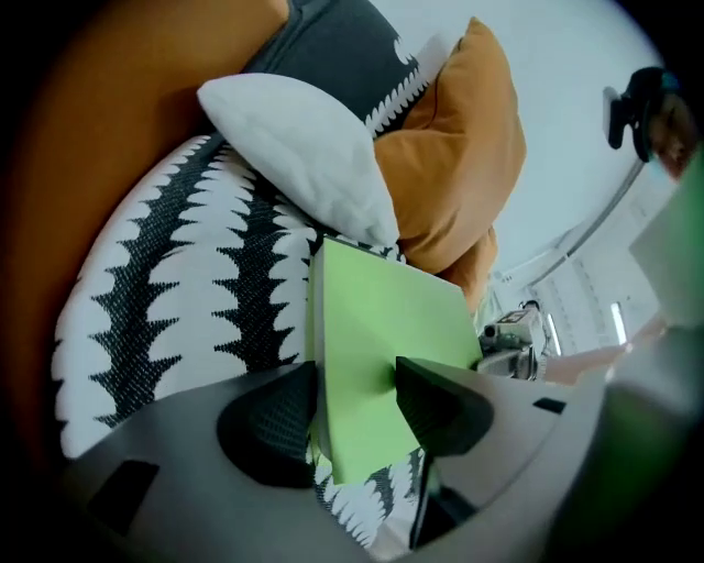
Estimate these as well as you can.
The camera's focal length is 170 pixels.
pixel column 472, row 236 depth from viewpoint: 31.0 centimetres
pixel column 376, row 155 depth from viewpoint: 18.1 centimetres
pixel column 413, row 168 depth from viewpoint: 17.7 centimetres
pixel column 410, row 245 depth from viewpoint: 29.0 centimetres
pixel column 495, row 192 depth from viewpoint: 23.9 centimetres
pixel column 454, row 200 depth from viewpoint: 19.9 centimetres
